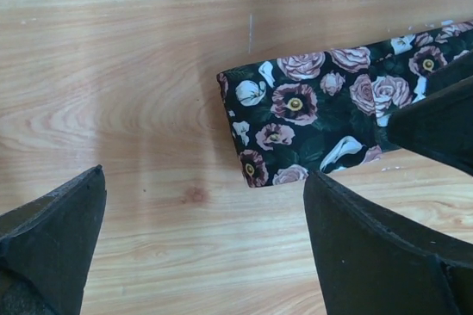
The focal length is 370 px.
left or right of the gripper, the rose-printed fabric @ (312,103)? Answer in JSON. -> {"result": "right"}
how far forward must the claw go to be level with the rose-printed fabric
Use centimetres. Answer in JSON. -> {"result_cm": 6.3}
